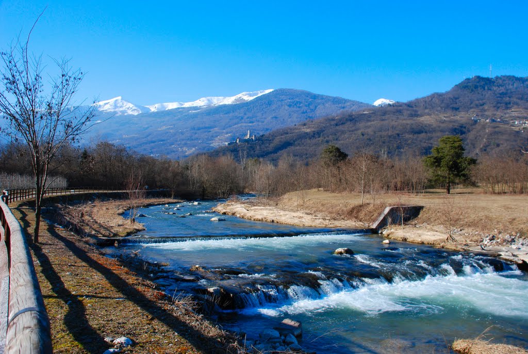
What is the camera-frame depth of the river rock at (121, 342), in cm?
516.0
